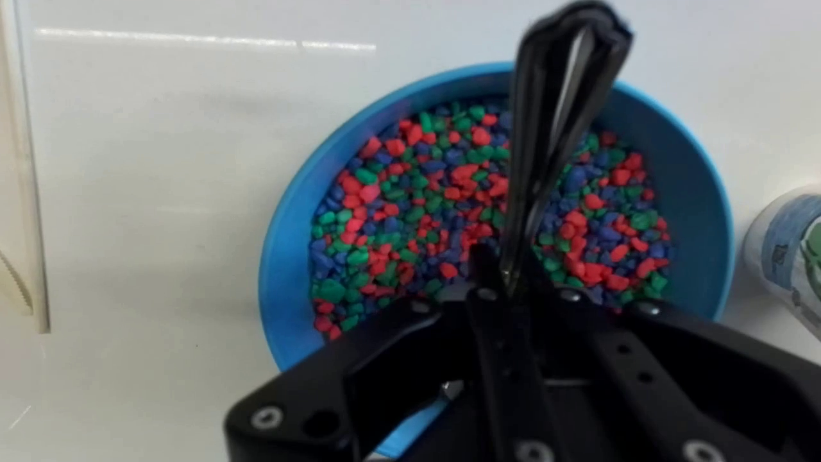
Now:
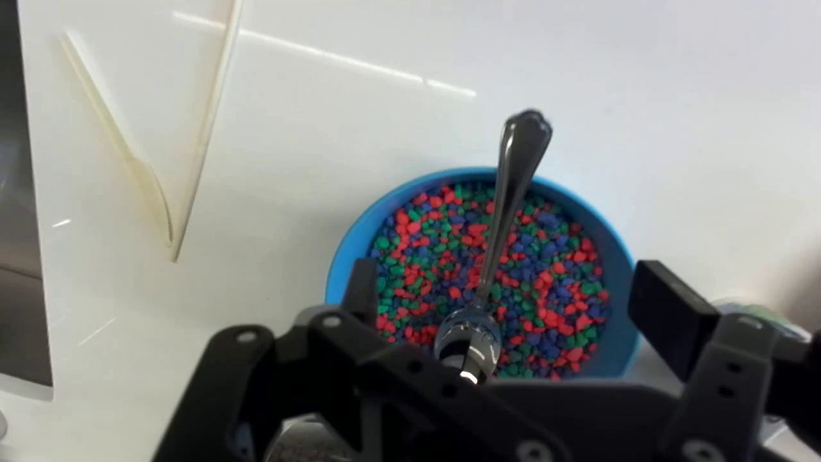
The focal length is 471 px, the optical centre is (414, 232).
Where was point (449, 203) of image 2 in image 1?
[416, 145]
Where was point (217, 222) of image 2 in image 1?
[86, 259]
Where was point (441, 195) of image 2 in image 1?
[402, 135]
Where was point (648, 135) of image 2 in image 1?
out of view
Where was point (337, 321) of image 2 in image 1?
on the gripper
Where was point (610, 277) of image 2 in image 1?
[666, 199]
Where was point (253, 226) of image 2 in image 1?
[141, 252]
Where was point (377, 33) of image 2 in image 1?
out of view
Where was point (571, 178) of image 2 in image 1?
hidden
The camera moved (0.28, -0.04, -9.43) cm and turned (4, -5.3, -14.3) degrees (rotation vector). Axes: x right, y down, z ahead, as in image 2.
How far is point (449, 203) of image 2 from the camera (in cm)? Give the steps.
In image 1: (416, 145)
Lens distortion: small
Corrected for the turn = (416, 145) rotated by (-4, 5.3, 14.3) degrees = (476, 186)
Shift in x = 476 - 449 = 27 px
Pixels from centre = 476 - 414 = 62 px
Depth = (focal length · move right - pixels from centre · move ahead) / shift = (471 · 0.28 - 62 · (-9.43)) / 27 = (131.88 - (-584.66)) / 27 = 716.54 / 27 = 26.5 cm
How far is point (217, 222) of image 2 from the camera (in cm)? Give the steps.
In image 1: (86, 259)
Lens distortion: small
Corrected for the turn = (86, 259) rotated by (-4, 5.3, 14.3) degrees = (146, 217)
Shift in x = 146 - 217 = -71 px
Pixels from centre = 146 - 414 = -268 px
Depth = (focal length · move right - pixels from centre · move ahead) / shift = (471 · 0.28 - (-268) · (-9.43)) / (-71) = (131.88 - 2527.24) / (-71) = -2395.36 / (-71) = 33.7 cm
